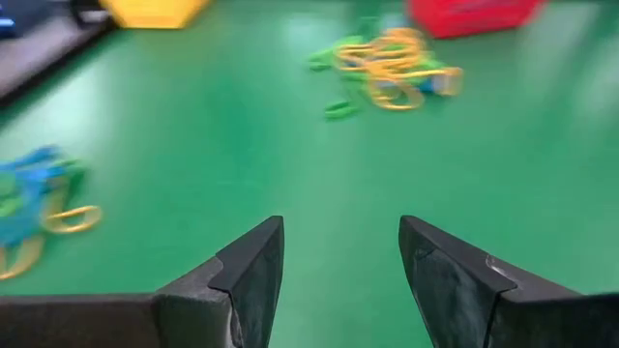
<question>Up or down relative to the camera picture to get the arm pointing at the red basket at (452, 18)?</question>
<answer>Up.</answer>
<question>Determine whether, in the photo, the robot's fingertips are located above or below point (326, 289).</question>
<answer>Above.</answer>
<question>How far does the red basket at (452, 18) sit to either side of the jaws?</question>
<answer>Right 15.0 cm.</answer>
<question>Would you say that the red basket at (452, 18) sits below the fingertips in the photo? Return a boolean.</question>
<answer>False.</answer>
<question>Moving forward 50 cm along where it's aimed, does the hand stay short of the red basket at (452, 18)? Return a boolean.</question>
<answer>False</answer>
